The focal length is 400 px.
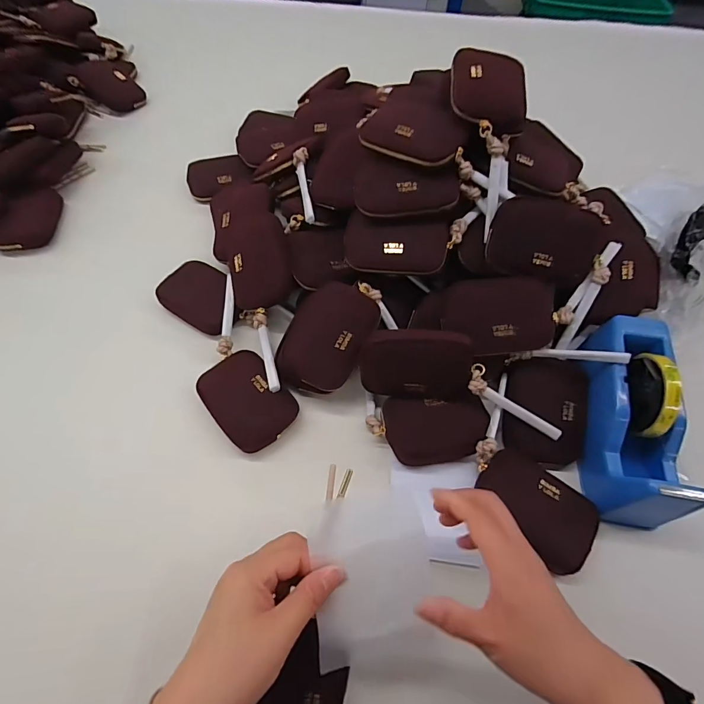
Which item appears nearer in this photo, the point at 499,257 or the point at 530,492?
the point at 530,492

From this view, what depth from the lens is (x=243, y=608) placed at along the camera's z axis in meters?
0.253

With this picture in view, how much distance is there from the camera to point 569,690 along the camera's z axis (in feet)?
0.783

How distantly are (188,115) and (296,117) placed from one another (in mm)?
275

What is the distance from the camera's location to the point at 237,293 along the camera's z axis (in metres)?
0.513

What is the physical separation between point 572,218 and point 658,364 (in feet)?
0.566

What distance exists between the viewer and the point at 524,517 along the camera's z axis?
0.392m

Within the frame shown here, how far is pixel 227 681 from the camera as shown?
23.4 centimetres

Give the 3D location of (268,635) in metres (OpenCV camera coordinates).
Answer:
(-0.052, 0.179, 0.252)

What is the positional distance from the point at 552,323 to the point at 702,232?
0.881 ft

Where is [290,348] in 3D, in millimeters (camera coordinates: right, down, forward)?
(-69, -4, 452)

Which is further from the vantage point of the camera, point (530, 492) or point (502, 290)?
point (502, 290)

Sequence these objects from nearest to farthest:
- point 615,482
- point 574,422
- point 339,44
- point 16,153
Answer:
point 615,482
point 574,422
point 16,153
point 339,44

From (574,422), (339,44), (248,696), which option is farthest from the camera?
(339,44)

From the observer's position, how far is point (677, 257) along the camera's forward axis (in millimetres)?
514

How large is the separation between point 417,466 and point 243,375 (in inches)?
8.71

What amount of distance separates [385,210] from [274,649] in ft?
1.365

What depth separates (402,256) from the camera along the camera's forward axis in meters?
0.454

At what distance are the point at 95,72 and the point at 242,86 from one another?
0.920ft

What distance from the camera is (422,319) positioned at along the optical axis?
456 mm

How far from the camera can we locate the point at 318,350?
0.438 m

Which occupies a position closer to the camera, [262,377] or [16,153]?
[262,377]

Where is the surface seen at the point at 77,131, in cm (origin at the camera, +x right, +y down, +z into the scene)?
(-51.5, -41.4, 75.3)
